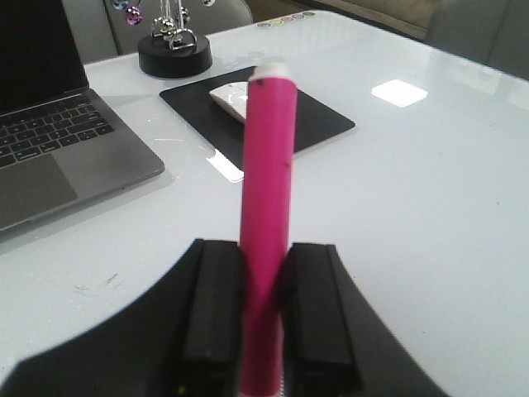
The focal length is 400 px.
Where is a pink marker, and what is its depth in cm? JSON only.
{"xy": [273, 91], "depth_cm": 11.2}
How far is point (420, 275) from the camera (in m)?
0.32
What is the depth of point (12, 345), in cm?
26.5
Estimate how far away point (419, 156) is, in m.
0.44
